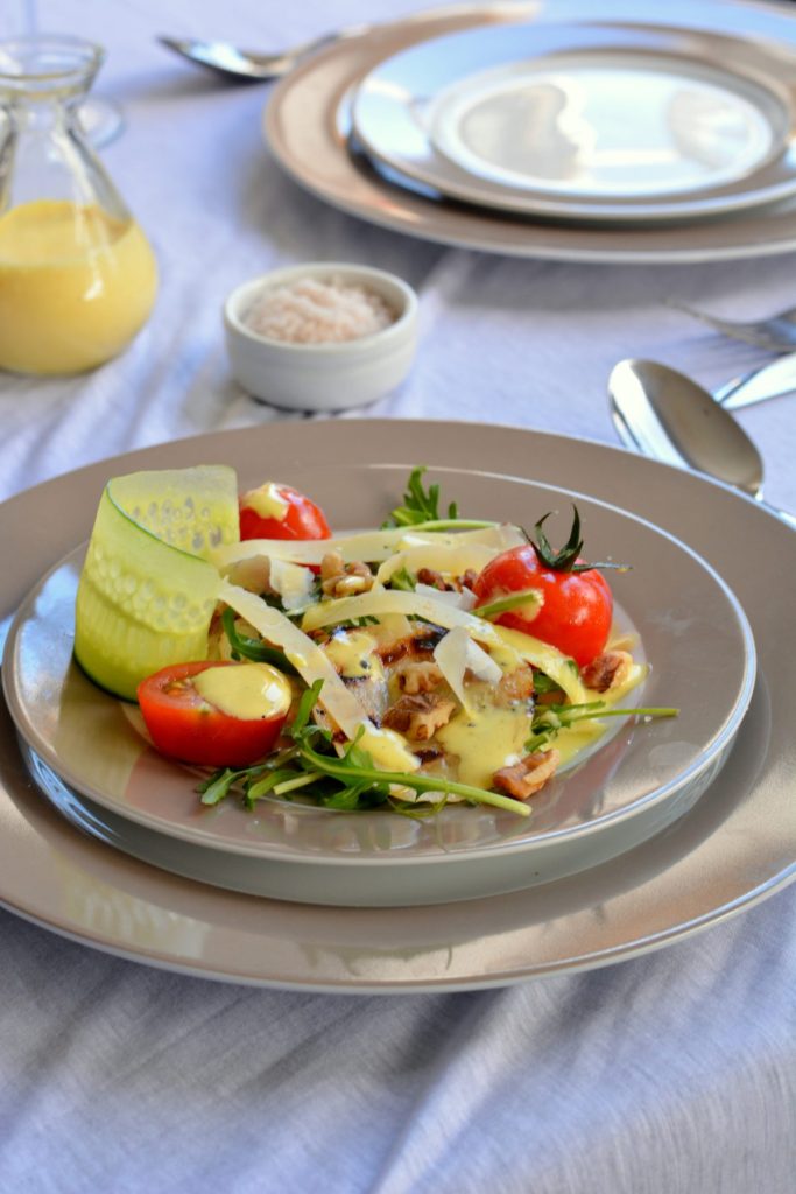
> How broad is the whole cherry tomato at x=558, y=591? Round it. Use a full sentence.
The span of the whole cherry tomato at x=558, y=591 from edge to edge is 4 centimeters.
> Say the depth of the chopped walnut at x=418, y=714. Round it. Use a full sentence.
In camera coordinates, the chopped walnut at x=418, y=714 has a depth of 57 centimeters.
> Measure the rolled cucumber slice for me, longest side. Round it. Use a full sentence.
At full length, the rolled cucumber slice measures close to 6 centimeters.
